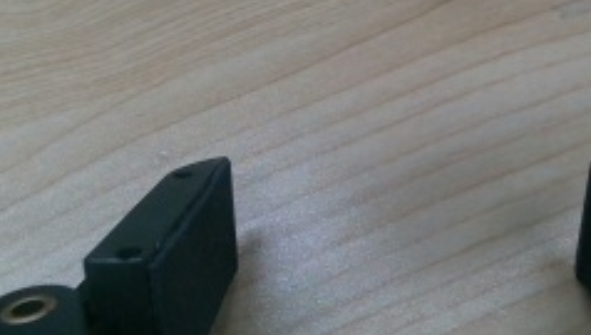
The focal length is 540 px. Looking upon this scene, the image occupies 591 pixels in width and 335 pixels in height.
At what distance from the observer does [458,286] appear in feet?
0.332

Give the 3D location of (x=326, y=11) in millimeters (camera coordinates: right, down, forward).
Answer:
(8, -40, 139)

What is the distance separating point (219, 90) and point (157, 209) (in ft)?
0.183

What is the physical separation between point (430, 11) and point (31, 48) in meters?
0.100

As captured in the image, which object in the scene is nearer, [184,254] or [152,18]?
[184,254]

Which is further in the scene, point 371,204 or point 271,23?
point 271,23

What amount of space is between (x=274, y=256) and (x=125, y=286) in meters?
0.044

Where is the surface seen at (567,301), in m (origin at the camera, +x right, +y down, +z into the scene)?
(0.052, 0.026, 0.098)

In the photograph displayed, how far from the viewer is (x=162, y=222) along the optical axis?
75 mm

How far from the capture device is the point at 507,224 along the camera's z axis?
0.349 ft

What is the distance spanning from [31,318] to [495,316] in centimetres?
7.6

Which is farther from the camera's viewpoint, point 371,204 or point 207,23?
point 207,23

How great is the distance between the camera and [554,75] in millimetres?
123

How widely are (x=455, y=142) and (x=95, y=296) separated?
0.261 feet

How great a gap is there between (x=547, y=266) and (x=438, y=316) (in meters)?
0.024

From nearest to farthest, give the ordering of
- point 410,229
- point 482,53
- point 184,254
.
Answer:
point 184,254 < point 410,229 < point 482,53

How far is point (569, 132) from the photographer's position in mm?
115

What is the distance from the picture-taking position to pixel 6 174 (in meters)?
0.123

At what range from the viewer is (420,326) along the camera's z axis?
0.099m

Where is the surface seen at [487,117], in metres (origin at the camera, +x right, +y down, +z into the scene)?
(0.044, -0.011, 0.119)

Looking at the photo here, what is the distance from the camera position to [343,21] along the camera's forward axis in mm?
137

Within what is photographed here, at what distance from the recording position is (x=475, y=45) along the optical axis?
5.11 inches

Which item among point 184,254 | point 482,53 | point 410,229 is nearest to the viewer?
point 184,254
